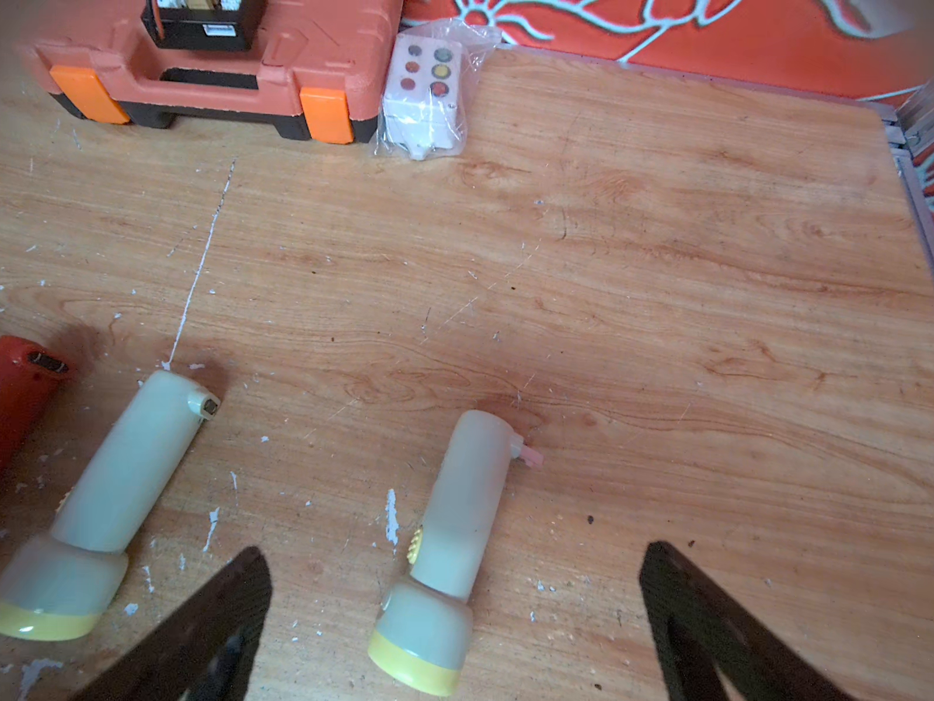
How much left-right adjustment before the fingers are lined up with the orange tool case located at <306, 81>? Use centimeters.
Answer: 11.6 left
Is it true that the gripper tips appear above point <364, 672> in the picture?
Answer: yes
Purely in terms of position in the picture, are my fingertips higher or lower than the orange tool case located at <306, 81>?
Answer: lower
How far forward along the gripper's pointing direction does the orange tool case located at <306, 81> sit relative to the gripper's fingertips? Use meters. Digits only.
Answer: 0.284
